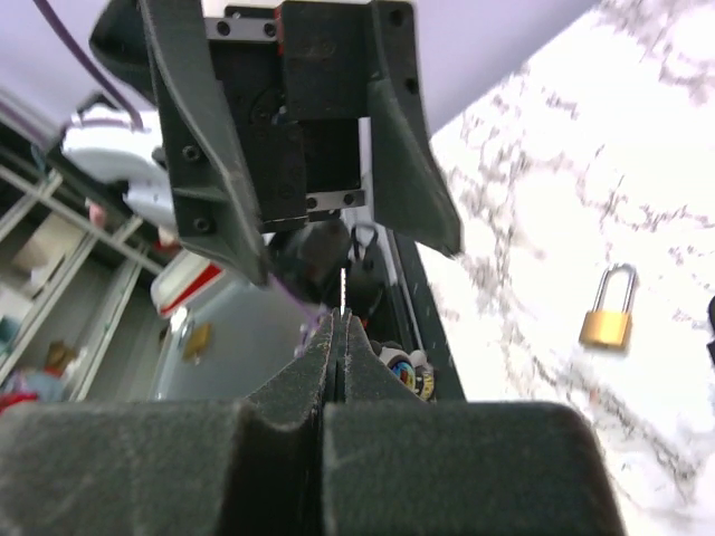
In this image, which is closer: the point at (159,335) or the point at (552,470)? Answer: point at (552,470)
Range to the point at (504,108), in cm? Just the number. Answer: 57.7
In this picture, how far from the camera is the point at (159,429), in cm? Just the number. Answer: 3.3
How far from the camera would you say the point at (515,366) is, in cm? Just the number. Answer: 35.6
